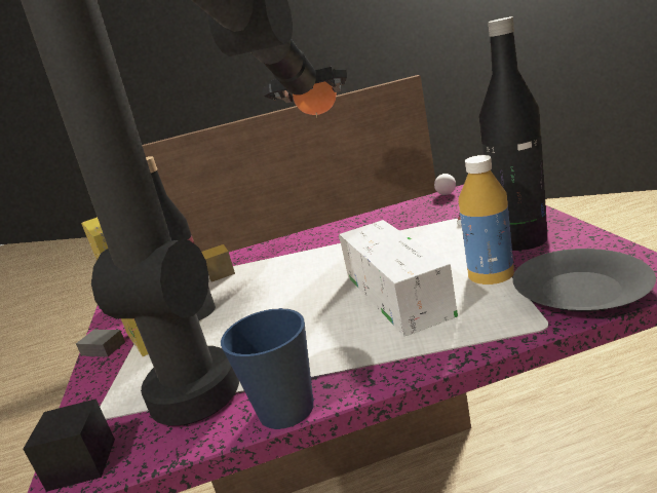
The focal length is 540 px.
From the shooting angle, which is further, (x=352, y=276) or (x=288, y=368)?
(x=352, y=276)

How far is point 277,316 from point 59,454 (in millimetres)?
235

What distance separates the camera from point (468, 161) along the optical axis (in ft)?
2.135

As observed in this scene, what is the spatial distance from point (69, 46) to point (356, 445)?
1.377 metres

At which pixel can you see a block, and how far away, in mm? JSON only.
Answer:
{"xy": [70, 445], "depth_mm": 497}

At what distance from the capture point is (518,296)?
64.6cm

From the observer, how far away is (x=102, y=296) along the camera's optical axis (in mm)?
524

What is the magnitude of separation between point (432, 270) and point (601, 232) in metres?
0.306

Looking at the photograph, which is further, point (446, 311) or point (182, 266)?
point (446, 311)

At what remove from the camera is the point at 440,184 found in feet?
3.312

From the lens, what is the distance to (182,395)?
0.544 meters

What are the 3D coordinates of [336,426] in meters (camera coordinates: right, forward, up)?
(0.007, 0.529, -0.175)

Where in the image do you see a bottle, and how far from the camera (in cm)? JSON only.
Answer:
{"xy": [486, 224], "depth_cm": 65.4}

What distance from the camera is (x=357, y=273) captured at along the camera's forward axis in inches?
28.75

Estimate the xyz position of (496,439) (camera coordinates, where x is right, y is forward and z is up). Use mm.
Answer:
(491, 1592, -563)

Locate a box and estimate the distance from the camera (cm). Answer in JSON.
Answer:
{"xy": [399, 276], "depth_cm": 60.4}

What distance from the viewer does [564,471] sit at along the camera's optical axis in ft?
4.720

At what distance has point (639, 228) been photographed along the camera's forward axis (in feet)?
8.543

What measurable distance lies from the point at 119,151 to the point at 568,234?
0.602 m

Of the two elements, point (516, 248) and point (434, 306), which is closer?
point (434, 306)
